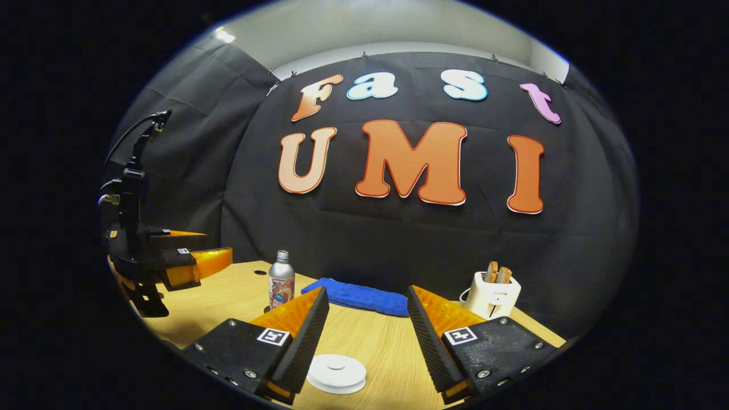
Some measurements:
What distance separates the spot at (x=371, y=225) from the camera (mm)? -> 633 millimetres.
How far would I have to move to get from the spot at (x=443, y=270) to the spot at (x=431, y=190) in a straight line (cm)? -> 31.0 centimetres.
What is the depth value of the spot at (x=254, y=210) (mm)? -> 811 millimetres.
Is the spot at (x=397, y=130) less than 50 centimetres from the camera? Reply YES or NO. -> NO.
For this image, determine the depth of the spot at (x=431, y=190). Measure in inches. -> 21.9 inches.
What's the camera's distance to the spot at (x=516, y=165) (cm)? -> 43.4 centimetres.
